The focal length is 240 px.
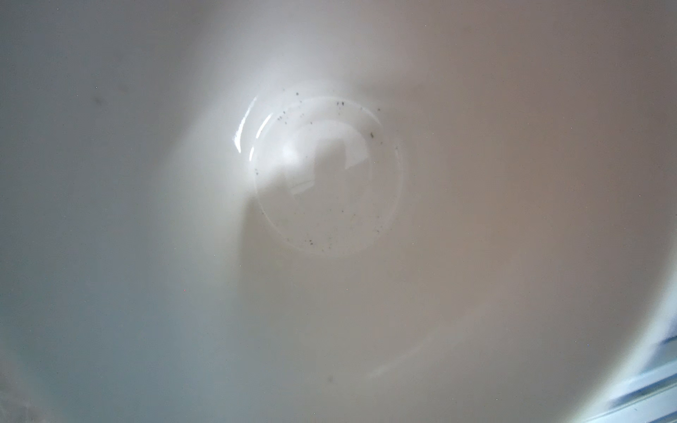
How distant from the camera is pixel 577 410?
4.2 cm

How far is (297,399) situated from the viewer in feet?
0.173

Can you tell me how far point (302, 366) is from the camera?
0.058 metres

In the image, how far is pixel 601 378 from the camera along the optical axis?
0.139ft

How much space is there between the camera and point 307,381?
5.8cm

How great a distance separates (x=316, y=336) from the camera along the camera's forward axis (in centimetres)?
6.4

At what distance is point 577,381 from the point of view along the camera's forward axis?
0.144ft

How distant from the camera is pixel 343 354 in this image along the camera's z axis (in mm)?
61
